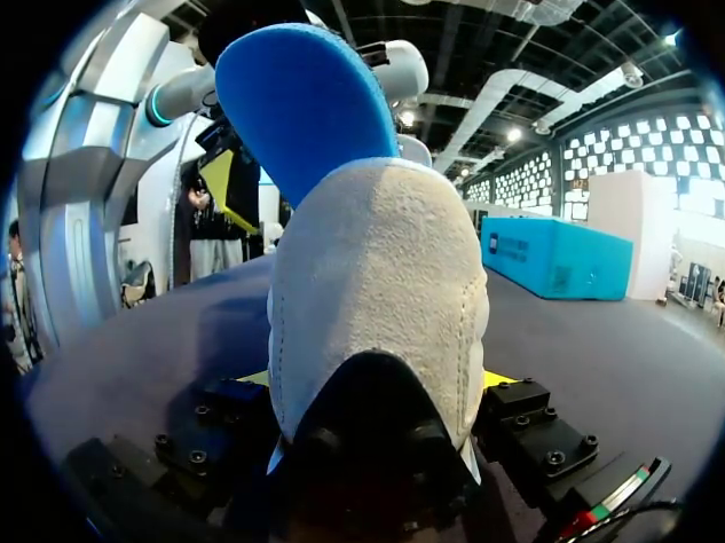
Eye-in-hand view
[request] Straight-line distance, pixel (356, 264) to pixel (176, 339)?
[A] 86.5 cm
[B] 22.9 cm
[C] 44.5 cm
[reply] B
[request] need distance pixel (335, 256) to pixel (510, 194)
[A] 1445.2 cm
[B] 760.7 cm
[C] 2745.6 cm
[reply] B
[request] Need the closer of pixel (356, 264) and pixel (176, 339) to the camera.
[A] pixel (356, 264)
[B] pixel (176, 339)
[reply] A
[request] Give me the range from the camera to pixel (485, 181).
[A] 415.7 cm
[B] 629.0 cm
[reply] B
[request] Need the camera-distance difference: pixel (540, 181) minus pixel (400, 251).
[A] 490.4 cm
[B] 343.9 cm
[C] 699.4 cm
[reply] A
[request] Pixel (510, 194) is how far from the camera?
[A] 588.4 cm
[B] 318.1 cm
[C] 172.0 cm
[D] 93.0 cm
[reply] A
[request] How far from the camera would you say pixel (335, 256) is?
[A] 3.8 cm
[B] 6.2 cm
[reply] B
